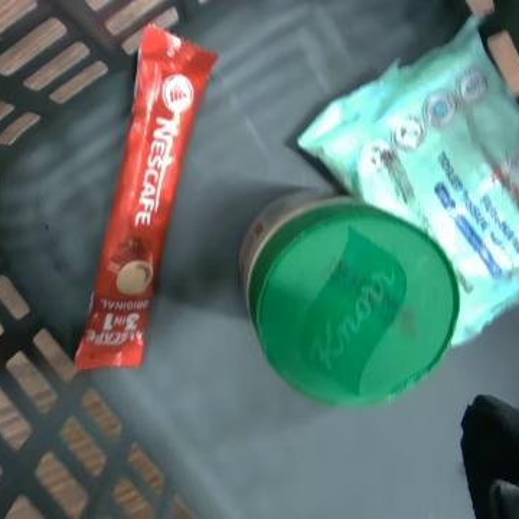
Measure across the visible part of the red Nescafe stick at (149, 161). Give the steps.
True size ≈ 15.5 cm
Edges: (100, 367), (180, 38)
Apparent size = sqrt((180 - 100)^2 + (367 - 38)^2) = 339 px
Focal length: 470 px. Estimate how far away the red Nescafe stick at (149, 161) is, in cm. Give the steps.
Depth = focal length * true size / apparent size = 470 * 15.5 / 339 = 21.5 cm
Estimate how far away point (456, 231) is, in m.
0.204
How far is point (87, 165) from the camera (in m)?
0.218
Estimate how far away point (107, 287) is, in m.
0.213
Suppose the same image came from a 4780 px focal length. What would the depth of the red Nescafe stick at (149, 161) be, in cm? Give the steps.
Depth = focal length * true size / apparent size = 4780 * 15.5 / 339 = 218.6 cm
